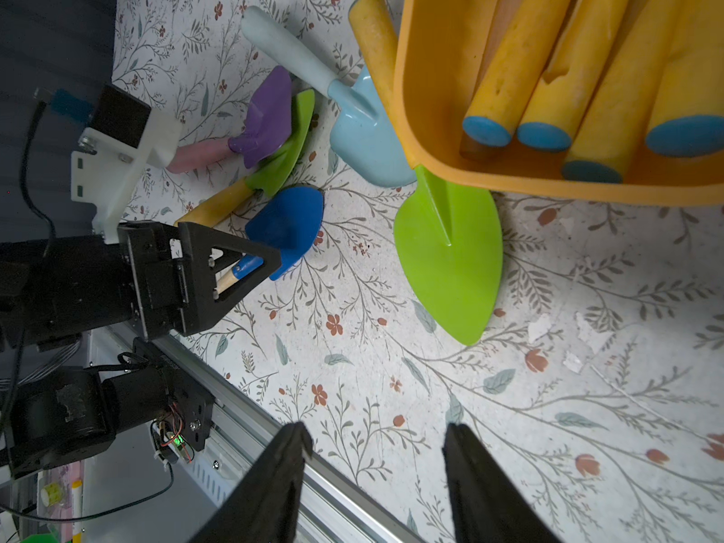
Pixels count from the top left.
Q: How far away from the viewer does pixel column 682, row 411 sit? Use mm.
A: 144 millimetres
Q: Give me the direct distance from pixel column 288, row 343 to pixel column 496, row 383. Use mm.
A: 190 millimetres
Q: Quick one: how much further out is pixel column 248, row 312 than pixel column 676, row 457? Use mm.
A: 190 millimetres
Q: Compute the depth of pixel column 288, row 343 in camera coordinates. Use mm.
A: 301 millimetres
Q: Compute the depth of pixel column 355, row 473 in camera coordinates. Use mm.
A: 261 millimetres
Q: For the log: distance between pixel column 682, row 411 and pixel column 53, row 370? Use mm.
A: 533 millimetres
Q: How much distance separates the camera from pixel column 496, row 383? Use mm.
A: 195 millimetres
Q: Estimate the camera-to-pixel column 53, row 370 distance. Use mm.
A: 347 millimetres
